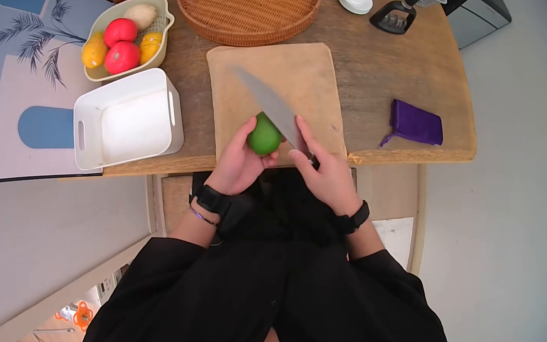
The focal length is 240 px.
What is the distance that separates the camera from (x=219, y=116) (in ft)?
1.524

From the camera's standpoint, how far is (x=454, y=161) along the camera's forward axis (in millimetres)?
528

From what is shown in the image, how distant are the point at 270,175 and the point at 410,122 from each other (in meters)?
0.413

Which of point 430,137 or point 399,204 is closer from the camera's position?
point 430,137

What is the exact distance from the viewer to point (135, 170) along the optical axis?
0.483 m

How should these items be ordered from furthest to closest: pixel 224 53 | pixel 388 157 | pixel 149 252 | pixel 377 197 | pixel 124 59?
pixel 377 197
pixel 388 157
pixel 224 53
pixel 124 59
pixel 149 252

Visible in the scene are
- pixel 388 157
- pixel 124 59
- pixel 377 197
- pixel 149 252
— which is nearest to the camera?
pixel 149 252

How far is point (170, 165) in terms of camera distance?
0.484 m

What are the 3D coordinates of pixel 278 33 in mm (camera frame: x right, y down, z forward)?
(19, -295, 448)

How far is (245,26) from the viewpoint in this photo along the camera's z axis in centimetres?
47.8

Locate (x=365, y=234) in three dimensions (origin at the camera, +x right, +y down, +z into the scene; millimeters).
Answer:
(153, 101, 358)

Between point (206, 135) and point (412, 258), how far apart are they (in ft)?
5.221

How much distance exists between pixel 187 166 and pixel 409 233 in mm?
1481

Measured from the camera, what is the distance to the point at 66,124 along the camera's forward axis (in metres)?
0.355

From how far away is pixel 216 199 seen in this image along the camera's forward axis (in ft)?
1.176

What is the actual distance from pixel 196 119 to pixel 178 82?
0.102 metres

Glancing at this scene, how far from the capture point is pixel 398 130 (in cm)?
48.5

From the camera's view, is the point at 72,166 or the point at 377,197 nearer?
the point at 72,166

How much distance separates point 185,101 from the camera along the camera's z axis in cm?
48.3

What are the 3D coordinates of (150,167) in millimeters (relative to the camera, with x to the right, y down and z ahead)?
(-277, -10, 484)

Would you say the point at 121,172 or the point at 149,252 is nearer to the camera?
the point at 149,252

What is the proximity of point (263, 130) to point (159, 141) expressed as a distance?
287 mm

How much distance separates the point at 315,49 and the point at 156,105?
0.387m
